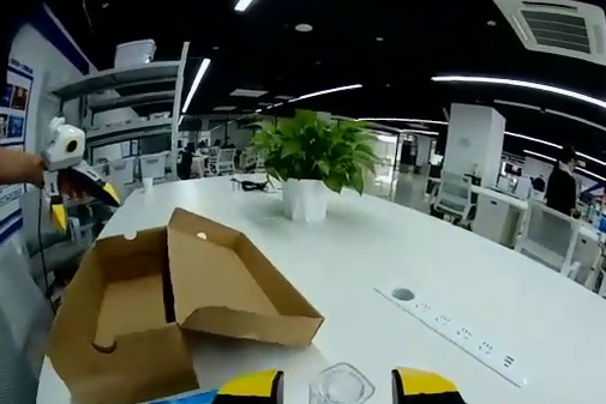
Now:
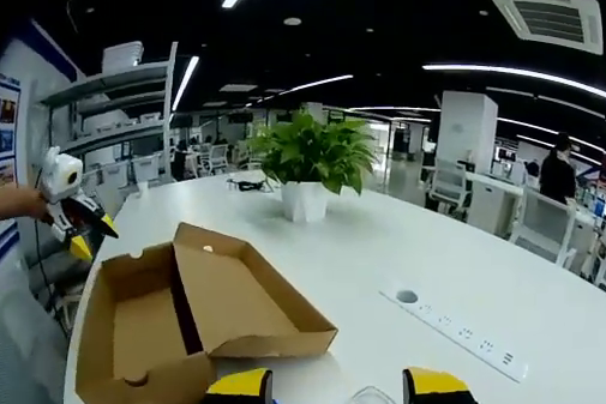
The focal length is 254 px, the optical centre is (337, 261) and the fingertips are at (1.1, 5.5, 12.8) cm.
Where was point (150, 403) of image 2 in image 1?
[120, 376]
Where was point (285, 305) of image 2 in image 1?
[270, 290]
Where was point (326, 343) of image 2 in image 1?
[311, 332]
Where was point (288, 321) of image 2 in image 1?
[271, 306]
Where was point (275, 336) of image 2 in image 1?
[250, 312]
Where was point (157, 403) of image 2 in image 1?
[128, 377]
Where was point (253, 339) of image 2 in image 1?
[226, 313]
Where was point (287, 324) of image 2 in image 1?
[270, 308]
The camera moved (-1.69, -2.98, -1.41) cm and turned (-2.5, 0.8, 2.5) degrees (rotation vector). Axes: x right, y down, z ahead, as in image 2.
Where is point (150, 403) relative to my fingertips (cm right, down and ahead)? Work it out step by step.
In image 1: (120, 376)
Lens distortion: too large to triangulate
Estimated depth ≈ 16.5 cm
Right of the camera ≈ -18.0 cm
Down from the camera ≈ 13.8 cm
Offset = (right, down, depth) - fingertips = (-18.0, 13.8, 16.5) - (1.1, 5.5, 12.8) = (-19.1, 8.3, 3.7) cm
Would closing now pinch that exact spot? no
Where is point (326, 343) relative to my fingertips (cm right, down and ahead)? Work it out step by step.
In image 1: (311, 332)
Lens distortion: small
Corrected for the turn = (311, 332) rotated by (2.5, -0.8, -2.5) degrees = (311, 321)
Parallax in y = 321 - 343 = -22 px
Pixels from centre = 321 - 261 = 60 px
Depth = (focal length × move down - pixels from centre × move ahead) / parallax = (254 × (-2.98) - 60 × (-1.41)) / (-22) = (-756.92 - (-84.6)) / (-22) = -672.32 / (-22) = 30.6 cm
Right of the camera ≈ -1.3 cm
Down from the camera ≈ 10.3 cm
Offset = (right, down, depth) - fingertips = (-1.3, 10.3, 30.6) - (1.1, 5.5, 12.8) = (-2.4, 4.8, 17.8) cm
Would closing now pinch that exact spot? no
